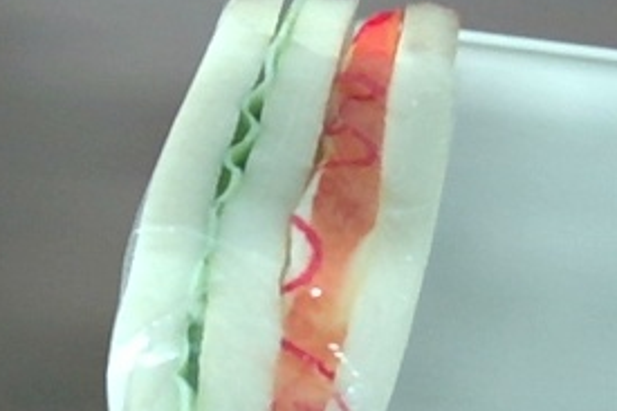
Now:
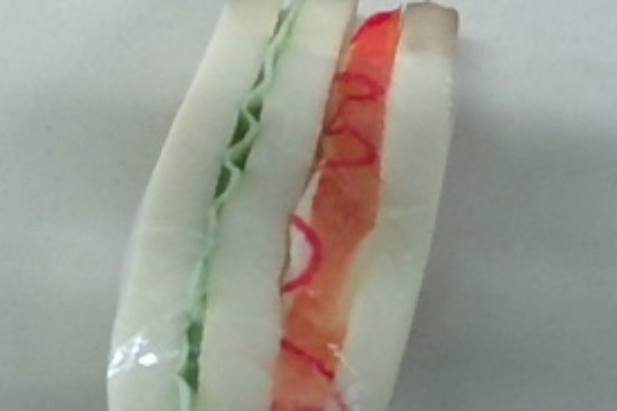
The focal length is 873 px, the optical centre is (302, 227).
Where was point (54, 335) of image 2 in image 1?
out of view
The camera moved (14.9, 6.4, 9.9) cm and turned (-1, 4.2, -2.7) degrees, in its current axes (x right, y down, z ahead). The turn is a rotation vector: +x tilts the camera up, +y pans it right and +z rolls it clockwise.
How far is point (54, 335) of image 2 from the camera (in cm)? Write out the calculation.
Match in image 1: out of view, so can't triangulate
Depth by eye ≈ 22.7 cm
